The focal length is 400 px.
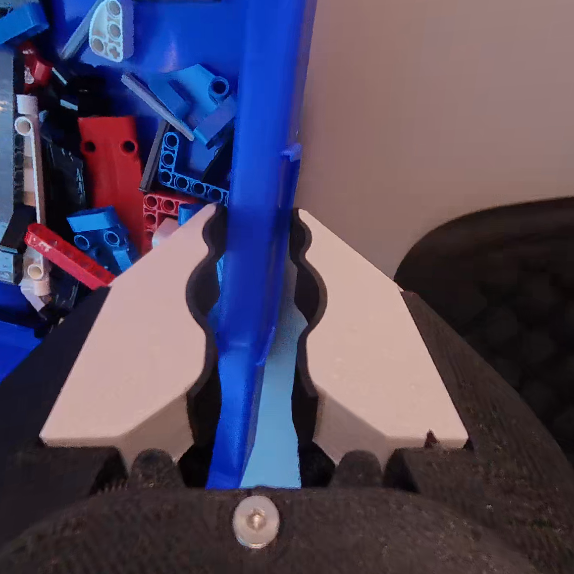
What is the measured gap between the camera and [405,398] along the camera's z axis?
0.242 feet

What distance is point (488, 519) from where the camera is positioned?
0.196 feet

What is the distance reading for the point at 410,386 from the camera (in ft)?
0.25

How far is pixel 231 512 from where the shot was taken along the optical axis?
0.05 metres

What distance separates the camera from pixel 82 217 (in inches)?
6.13

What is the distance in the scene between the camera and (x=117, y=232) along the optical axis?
0.16 metres

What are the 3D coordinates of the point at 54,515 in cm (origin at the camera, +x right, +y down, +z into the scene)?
(-3.2, 3.0, 5.5)

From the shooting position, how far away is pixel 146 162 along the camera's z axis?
0.531ft

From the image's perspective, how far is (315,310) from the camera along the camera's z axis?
4.03 inches

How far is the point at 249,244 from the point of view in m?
0.13

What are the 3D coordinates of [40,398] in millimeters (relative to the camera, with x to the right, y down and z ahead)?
(-43, 19, 69)

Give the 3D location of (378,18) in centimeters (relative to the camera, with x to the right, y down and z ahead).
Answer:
(3.3, -9.8, 13.7)
